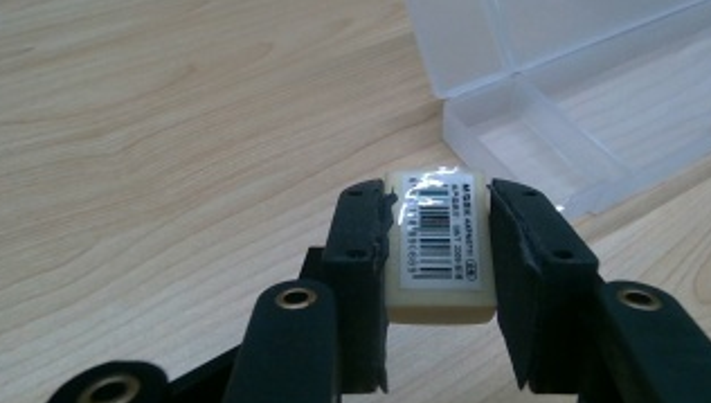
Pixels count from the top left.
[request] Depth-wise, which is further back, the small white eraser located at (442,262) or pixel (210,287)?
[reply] Probably pixel (210,287).
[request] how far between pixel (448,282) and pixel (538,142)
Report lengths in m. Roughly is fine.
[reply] Around 0.15 m, point to point.
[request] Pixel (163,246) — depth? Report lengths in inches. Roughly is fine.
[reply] 8 in from the camera.
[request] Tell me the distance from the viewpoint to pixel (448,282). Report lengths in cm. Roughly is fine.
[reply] The camera is 9 cm from pixel (448,282).
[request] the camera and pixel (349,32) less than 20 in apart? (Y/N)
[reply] Y
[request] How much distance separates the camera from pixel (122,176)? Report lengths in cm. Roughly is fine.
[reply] Close to 22 cm.
